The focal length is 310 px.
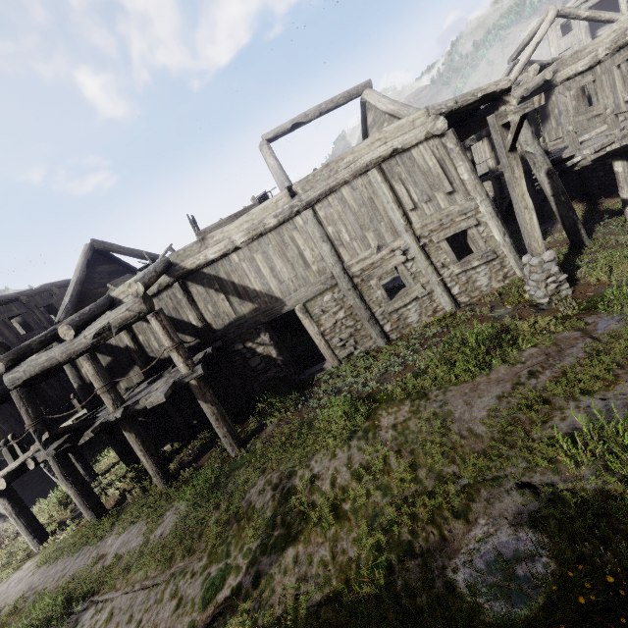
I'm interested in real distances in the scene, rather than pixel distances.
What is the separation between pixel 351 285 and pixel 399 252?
181cm

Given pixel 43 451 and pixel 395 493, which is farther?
pixel 43 451

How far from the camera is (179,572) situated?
19.3ft

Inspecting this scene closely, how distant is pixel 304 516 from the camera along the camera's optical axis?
18.4 ft

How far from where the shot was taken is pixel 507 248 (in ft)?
32.4

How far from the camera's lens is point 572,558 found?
3.41m

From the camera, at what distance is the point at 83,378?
10750mm

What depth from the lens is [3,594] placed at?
7973 mm

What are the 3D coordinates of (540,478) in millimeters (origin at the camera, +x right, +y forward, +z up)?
(3095, 4297, -2249)

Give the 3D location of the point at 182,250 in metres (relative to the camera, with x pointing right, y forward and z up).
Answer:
(-4.19, 9.96, 2.01)

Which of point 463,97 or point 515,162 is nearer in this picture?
point 515,162

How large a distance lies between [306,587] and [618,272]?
375 inches

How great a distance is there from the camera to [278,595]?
4.58 m

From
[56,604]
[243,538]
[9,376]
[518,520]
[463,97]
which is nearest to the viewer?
[518,520]

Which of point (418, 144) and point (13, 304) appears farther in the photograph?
point (13, 304)

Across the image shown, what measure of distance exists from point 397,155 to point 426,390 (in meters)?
6.94

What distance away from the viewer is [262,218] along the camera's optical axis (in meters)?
9.80

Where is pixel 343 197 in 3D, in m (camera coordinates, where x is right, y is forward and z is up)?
(0.92, 9.70, 3.59)

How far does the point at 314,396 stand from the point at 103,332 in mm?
6018

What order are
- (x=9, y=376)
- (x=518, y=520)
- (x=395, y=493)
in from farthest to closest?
(x=9, y=376) → (x=395, y=493) → (x=518, y=520)

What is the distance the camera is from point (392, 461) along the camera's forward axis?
567 centimetres

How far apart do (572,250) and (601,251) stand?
72 centimetres

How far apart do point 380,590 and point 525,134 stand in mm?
11622
